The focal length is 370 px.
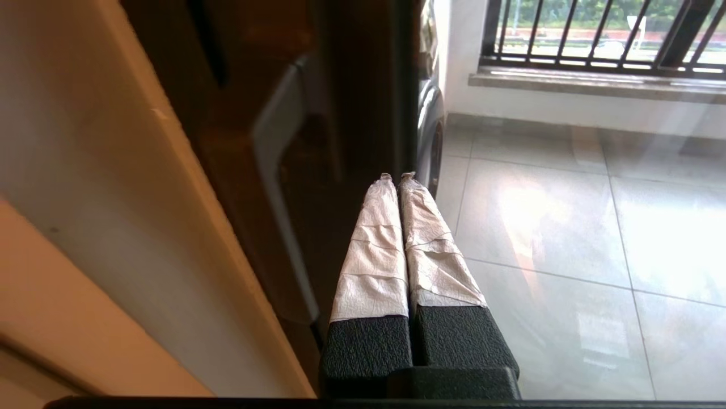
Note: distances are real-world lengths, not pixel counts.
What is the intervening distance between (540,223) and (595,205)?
0.804 feet

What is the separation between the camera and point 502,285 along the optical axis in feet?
4.182

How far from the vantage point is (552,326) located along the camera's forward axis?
1172mm

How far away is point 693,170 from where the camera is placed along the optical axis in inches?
59.52

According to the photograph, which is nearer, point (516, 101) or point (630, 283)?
point (630, 283)

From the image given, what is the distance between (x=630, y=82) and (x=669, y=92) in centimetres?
14.7

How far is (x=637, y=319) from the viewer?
1163 mm

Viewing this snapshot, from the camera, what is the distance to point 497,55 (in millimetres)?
1681

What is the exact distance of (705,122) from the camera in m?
1.544

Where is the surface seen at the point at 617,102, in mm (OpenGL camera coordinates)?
(1101, 459, -1587)

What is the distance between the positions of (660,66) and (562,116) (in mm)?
399

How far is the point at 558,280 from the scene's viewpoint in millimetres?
1271

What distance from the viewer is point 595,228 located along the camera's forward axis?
139.3cm

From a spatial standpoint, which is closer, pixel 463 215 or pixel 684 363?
pixel 684 363

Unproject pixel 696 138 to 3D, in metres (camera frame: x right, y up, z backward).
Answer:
(1.448, 0.304, -1.591)

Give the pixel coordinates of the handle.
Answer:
(272, 182)

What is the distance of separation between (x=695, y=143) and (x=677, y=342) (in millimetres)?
980
